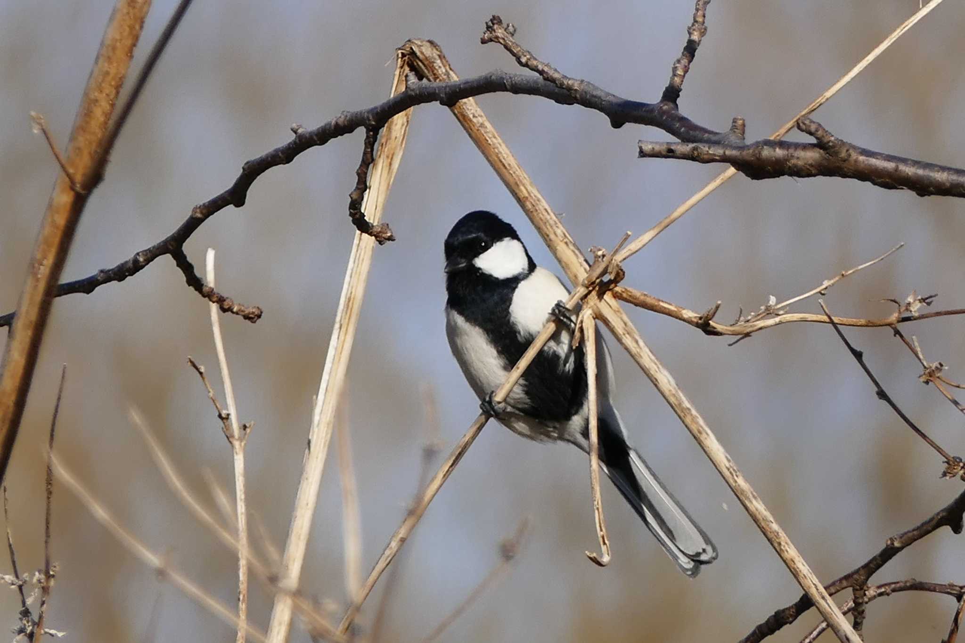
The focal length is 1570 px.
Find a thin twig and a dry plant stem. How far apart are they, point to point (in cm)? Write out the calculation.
Thin twig: at (594, 439), depth ≈ 49.9 cm
Dry plant stem: at (451, 465), depth ≈ 52.3 cm
Gap in the image plane ≈ 4.7 cm
Depth gap = 52.3 - 49.9 = 2.4 cm
Total distance = sqrt(gap in the image plane^2 + depth gap^2) = sqrt(4.7^2 + 2.4^2) = 5.3 cm
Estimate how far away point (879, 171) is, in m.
0.36
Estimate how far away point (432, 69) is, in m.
0.59
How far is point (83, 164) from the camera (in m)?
0.36
